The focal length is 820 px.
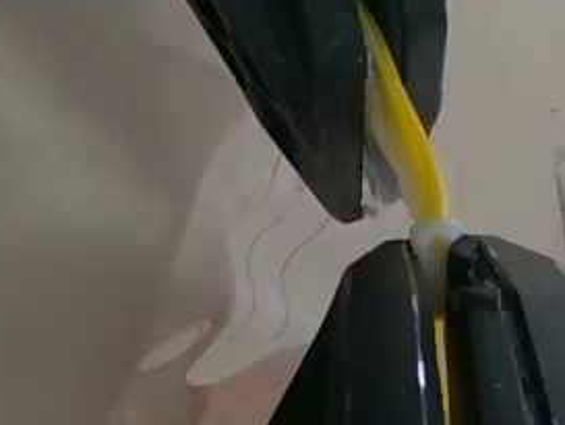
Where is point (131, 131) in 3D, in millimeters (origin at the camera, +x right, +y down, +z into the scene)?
(-36, -19, 198)

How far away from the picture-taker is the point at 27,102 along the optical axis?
0.176m

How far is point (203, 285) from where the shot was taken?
0.204 m

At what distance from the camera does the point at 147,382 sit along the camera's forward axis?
0.184 metres

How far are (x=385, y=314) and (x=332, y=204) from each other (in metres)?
0.048

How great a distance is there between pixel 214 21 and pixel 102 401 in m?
0.102

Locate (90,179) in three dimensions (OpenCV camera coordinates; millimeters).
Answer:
(-42, -7, 185)

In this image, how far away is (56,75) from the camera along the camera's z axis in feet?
0.603

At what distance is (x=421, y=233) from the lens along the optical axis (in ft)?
0.305

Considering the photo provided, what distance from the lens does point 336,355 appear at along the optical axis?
7.1cm

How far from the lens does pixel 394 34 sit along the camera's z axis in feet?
0.335

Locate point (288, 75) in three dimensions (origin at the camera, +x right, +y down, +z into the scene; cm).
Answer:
(0.1, -1.6, 9.6)

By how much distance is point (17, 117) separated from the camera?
174 millimetres

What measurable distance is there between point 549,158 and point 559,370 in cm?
43.7

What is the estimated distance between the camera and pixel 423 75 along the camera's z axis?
0.352 ft

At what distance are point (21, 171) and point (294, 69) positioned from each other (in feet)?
0.307
